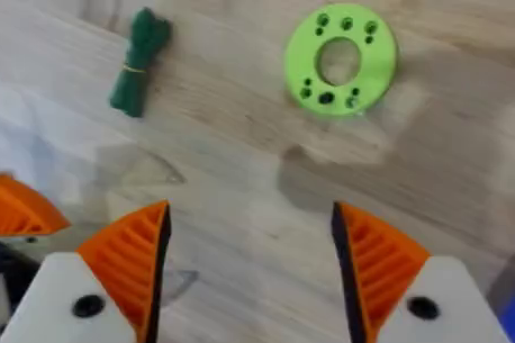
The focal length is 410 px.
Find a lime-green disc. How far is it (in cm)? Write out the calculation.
Position in the image: (349, 21)
Edge pixels: (286, 59), (396, 59)
Size in pixels = 396 - 286 = 110 px
Physical size ≈ 8.7 cm
Depth = focal length * physical size / size in pixels = 410 * 8.7 / 110 = 32.4 cm
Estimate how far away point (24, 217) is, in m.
0.27
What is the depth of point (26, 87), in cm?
45.2
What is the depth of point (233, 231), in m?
0.41
